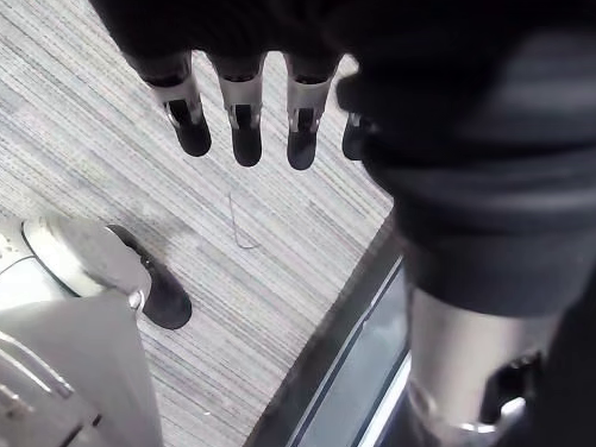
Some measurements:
1. Please compute the straight-line distance between point 452,405 and point 477,432. Measure in millimetres. Number only.
11
2. depth of point 477,432
Measure in millimetres. Number only.
92
3. Is point 76,111 less than 350 mm away from where the picture was taken? Answer yes or no.
No
